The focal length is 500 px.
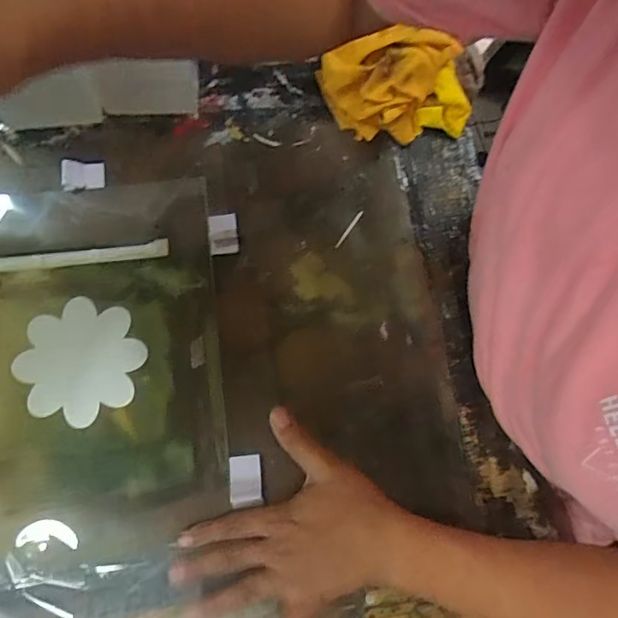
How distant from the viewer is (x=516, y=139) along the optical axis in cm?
32.5

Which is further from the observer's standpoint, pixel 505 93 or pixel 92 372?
pixel 505 93

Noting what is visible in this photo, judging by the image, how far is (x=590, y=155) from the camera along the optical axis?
0.266 metres

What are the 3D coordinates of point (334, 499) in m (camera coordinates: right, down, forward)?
(0.020, 0.149, 0.394)

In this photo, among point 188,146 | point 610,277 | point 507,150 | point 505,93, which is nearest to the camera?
point 610,277

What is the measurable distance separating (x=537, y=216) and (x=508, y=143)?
61 mm

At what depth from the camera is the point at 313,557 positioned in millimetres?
382

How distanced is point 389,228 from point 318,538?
331 millimetres

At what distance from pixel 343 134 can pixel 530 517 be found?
407 millimetres

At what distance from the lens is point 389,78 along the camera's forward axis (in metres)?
0.495

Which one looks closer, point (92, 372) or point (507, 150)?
point (507, 150)

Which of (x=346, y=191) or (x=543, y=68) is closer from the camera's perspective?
(x=543, y=68)

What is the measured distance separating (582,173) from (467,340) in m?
0.226

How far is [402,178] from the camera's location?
0.518m

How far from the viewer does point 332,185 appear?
1.714 ft

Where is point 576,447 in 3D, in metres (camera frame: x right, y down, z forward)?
(0.153, 0.079, 0.287)

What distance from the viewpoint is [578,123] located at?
0.880 ft

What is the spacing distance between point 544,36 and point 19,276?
0.465 m

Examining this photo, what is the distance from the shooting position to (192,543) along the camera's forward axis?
1.372ft

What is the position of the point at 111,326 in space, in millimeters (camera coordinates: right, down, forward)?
(-183, 16, 467)

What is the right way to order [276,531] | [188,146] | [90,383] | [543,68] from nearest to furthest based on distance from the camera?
[543,68], [276,531], [90,383], [188,146]

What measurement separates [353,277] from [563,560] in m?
0.356

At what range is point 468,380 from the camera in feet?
1.541
